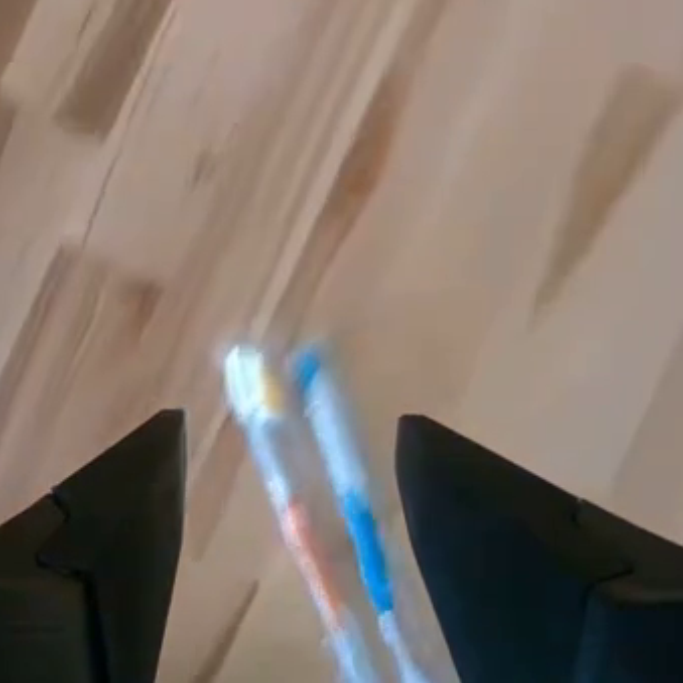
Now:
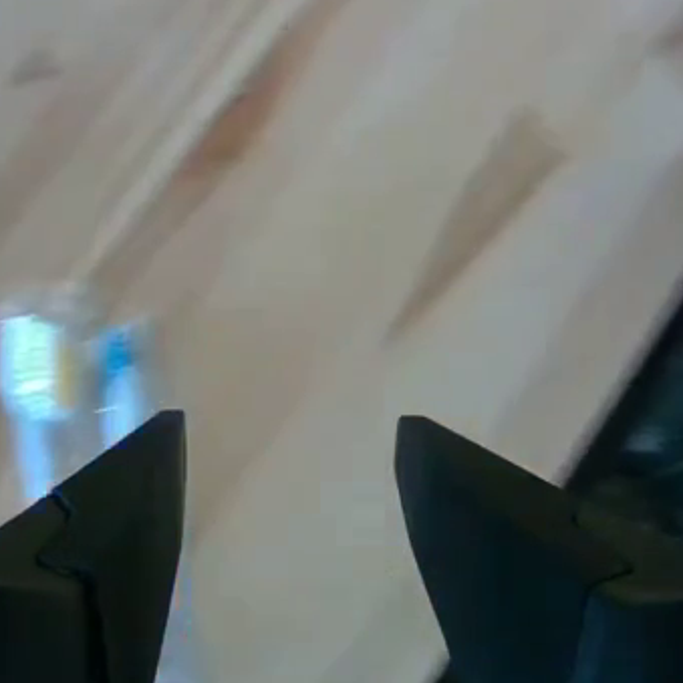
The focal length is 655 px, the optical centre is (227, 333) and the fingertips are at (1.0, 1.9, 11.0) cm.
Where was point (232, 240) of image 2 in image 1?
[380, 256]
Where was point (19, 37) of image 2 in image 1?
[186, 150]
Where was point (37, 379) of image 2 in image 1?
[254, 394]
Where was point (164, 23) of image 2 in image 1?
[290, 98]
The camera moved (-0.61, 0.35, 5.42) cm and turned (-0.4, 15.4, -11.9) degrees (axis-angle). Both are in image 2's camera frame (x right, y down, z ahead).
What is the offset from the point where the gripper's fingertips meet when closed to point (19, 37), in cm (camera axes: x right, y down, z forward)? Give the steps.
In image 1: (186, 150)
Lens distortion: small
With the camera's turn undone = (186, 150) rotated by (0.4, -15.4, 11.9) degrees = (45, 113)
Parallax in y = 113 - 37 = 76 px
Pixels from centre = 113 - 333 = -220 px
Depth = (focal length * move down - pixels from centre * move ahead) / parallax = (655 * 0.35 - (-220) * 5.42) / 76 = (229.25 - (-1192.4)) / 76 = 1421.65 / 76 = 18.7 cm
Right of the camera = (x - centre x) * depth / focal length = (19 - 227) * 18.7 / 655 = -5.9 cm
Down from the camera = (y - centre y) * depth / focal length = (37 - 333) * 18.7 / 655 = -8.5 cm
Offset = (right, down, depth) - fingertips = (-5.9, -8.5, 18.7) - (1.0, 1.9, 11.0) = (-6.9, -10.4, 7.7) cm
Between the fingers? no
